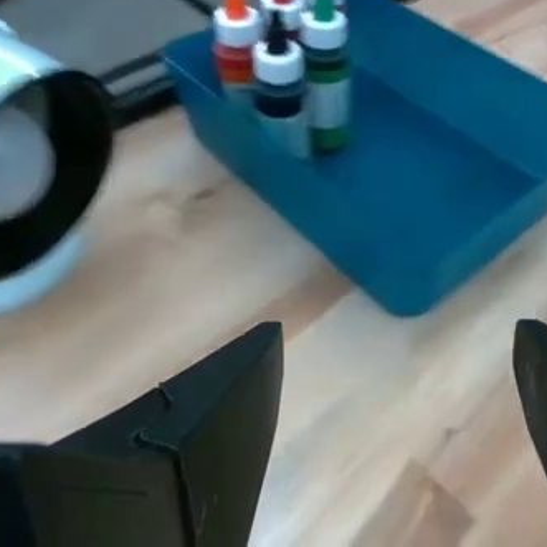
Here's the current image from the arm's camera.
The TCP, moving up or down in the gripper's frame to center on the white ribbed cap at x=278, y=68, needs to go 5 cm up.
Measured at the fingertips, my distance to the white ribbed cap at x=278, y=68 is 24 cm.
